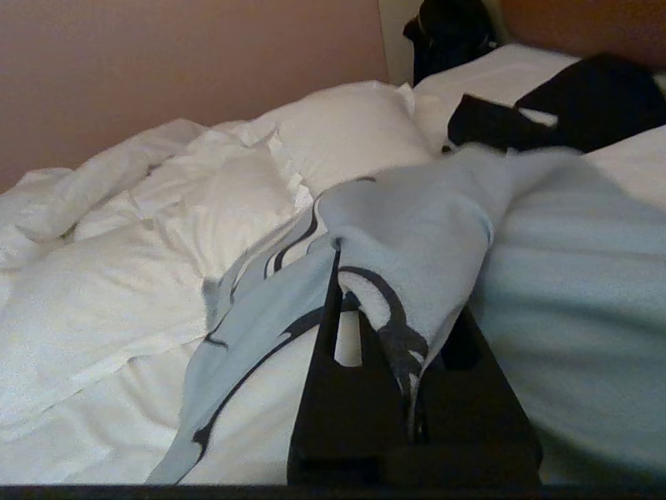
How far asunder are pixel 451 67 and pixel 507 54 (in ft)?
0.930

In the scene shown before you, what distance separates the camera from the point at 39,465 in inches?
29.14

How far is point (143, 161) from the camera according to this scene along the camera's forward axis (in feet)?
4.868

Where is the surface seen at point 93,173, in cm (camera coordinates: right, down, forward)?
(-70.8, -22.6, 134.7)

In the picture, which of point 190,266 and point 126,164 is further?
point 126,164

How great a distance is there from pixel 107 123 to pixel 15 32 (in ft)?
1.370

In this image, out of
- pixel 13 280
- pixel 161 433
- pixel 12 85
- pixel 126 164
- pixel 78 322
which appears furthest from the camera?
pixel 12 85

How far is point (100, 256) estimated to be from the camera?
0.938m

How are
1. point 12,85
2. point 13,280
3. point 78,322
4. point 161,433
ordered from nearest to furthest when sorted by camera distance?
point 161,433 < point 78,322 < point 13,280 < point 12,85

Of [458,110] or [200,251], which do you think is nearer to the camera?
[200,251]

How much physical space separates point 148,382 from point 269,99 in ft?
5.095

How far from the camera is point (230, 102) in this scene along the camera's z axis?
6.627 feet

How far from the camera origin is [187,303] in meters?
0.873

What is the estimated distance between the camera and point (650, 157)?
0.712m

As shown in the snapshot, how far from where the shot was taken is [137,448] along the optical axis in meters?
0.697

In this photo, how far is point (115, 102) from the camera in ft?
6.207

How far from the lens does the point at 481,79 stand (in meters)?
1.351

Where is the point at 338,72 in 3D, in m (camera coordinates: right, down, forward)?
(0.025, -0.841, 2.127)

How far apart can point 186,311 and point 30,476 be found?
0.342 m

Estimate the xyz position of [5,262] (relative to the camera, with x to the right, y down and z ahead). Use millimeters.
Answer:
(-788, 31, 1103)

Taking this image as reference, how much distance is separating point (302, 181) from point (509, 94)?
2.205ft

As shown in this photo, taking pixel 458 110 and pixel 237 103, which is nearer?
pixel 458 110

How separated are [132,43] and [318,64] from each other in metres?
0.777
